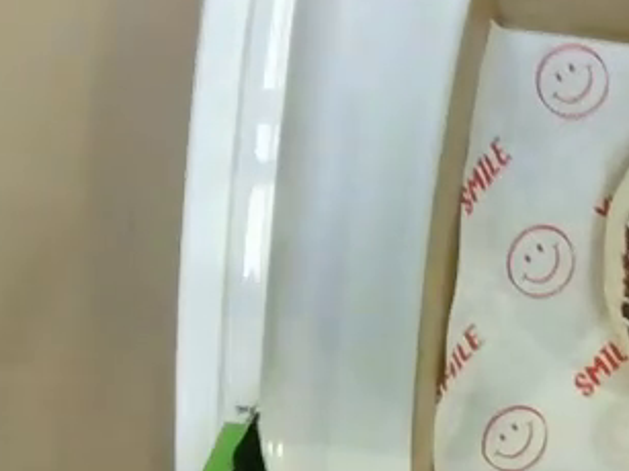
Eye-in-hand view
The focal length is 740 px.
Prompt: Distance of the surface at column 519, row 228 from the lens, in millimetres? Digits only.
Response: 170

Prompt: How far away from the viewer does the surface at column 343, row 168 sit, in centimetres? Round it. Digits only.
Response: 17

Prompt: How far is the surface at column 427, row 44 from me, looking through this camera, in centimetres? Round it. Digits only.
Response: 16

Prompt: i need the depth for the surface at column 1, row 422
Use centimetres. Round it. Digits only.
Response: 20

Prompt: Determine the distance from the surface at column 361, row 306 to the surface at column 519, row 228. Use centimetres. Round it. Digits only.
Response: 4

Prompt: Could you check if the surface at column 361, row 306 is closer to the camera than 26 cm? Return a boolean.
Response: true

